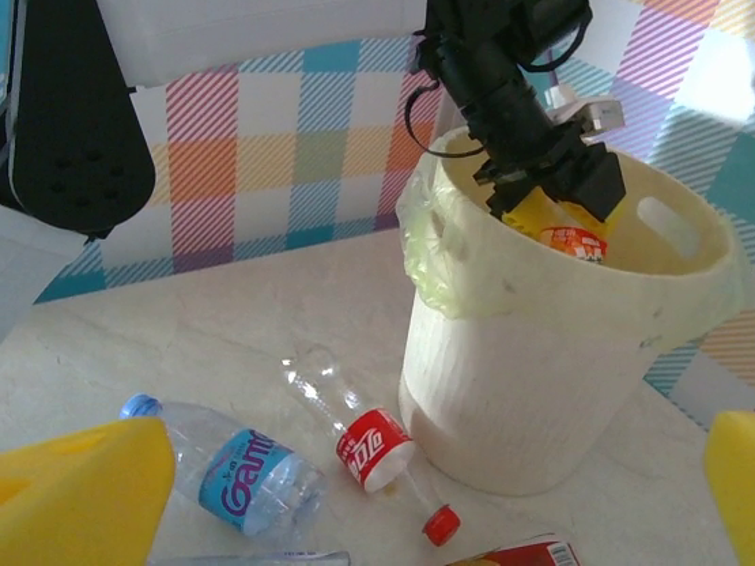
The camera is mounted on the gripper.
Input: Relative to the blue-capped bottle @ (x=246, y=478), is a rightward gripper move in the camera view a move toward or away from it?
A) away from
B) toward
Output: A) away from
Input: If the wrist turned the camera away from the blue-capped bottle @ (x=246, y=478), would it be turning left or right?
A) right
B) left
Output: A) right
